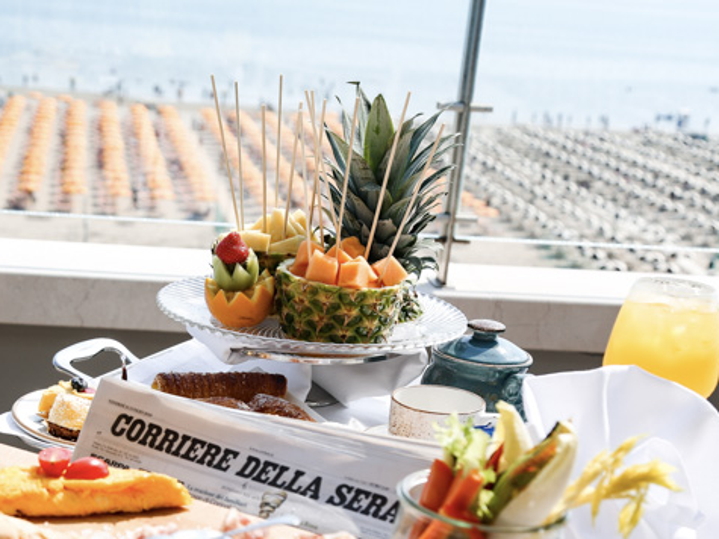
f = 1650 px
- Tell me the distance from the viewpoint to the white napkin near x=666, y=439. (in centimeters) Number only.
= 146.4
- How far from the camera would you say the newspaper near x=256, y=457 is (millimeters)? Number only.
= 1503
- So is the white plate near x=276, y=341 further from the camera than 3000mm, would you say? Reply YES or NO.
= NO
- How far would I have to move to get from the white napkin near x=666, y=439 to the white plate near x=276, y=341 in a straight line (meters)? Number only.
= 0.376
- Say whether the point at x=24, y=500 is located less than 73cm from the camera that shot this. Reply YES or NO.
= NO
